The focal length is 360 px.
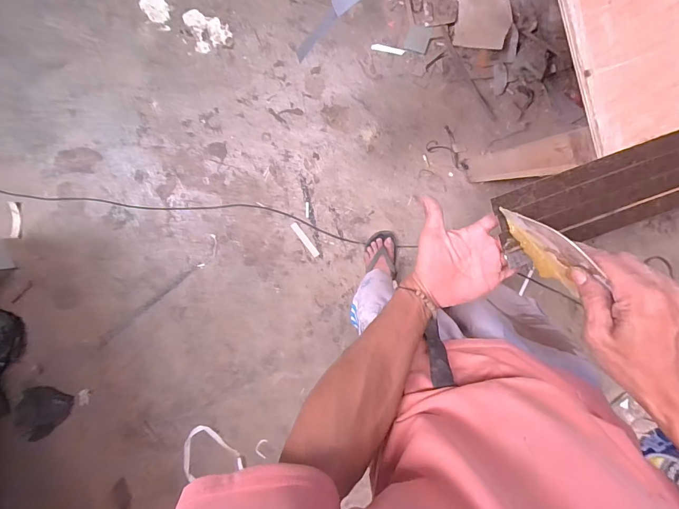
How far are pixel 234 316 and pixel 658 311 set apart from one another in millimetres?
1255

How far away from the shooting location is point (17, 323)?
1576 mm

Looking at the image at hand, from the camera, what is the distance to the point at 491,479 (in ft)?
0.894

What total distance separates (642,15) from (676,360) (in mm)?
375

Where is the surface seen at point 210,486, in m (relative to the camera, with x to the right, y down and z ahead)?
(-0.109, 0.195, 0.306)

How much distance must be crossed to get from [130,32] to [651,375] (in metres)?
1.587

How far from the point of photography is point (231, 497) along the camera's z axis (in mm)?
285

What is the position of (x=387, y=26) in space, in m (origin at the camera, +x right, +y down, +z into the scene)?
(0.157, -0.749, 1.196)

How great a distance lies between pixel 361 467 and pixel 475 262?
270 millimetres

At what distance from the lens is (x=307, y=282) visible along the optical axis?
4.339ft

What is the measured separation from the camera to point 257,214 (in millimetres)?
1277

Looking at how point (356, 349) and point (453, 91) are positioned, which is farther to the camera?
point (453, 91)

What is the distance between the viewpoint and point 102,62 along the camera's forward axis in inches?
48.46

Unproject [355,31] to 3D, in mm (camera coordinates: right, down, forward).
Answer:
(53, -735, 1199)

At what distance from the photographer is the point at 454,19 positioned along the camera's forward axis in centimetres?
116.1

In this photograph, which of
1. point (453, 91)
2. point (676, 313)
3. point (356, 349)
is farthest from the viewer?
point (453, 91)

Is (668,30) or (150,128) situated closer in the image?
(668,30)

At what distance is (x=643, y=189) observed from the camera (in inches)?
16.93

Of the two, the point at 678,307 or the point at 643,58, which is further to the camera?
the point at 643,58

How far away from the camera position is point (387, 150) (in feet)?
4.095

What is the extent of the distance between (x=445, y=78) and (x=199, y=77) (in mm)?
832

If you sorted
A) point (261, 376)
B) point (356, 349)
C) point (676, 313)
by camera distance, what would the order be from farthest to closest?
point (261, 376)
point (356, 349)
point (676, 313)

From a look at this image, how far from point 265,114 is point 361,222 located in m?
0.496
